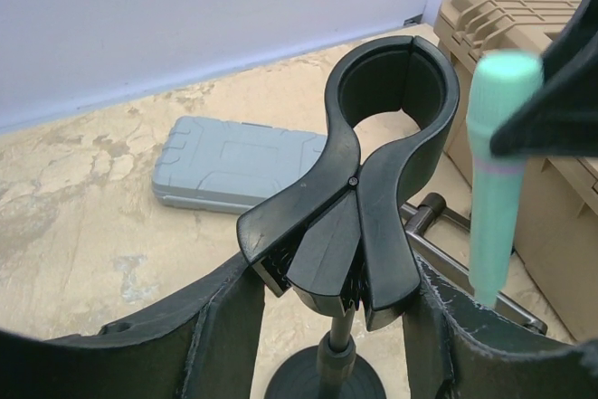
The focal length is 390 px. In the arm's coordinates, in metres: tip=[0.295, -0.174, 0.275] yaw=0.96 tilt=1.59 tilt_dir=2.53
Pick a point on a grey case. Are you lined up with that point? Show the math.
Grey case: pixel (229, 163)
Spot straight below the gripper: (335, 255)
Error right in the image ~ -0.105 m
Error up in the image ~ 0.243 m
Image right, in the arm's axes = (cos(yaw), sin(yaw)) = (cos(0.96), sin(0.96)) = (0.574, 0.819)
Image up, in the arm's axes = (-sin(yaw), cos(yaw)) = (-0.819, 0.574)
Move = error right * image right + error up * image up = -0.105 * (0.574, 0.819) + 0.243 * (-0.819, 0.574) = (-0.259, 0.053) m
New position = tip + move = (0.295, -0.174) + (-0.259, 0.053) = (0.036, -0.121) m
Length of the move = sqrt((-0.259)**2 + 0.053**2) = 0.264 m
Lined up (within 0.02 m)? 0.264 >= 0.02, so no
